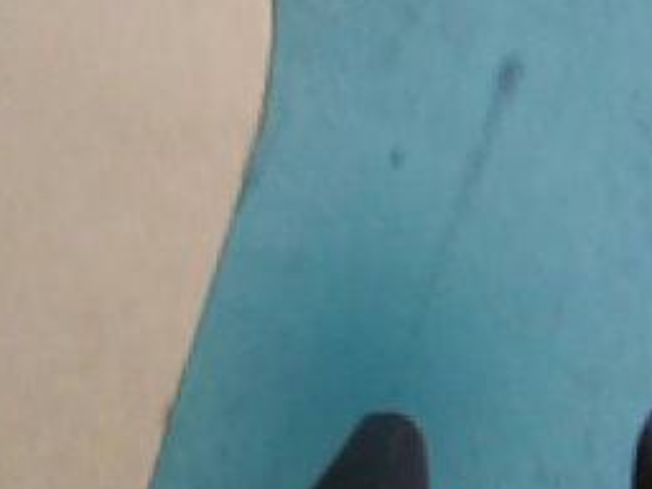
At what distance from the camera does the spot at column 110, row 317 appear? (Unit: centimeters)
I'd say 33.4 centimeters.
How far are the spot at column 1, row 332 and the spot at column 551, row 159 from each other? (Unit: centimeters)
Estimated: 14.6 centimeters.
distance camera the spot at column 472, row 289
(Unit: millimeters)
Somewhere near 333 millimeters.
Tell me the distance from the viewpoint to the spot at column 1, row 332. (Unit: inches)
It's roughly 13.0 inches from the lens.
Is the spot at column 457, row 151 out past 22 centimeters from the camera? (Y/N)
Y
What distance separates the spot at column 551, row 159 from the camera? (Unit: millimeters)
It's 333 millimeters away.
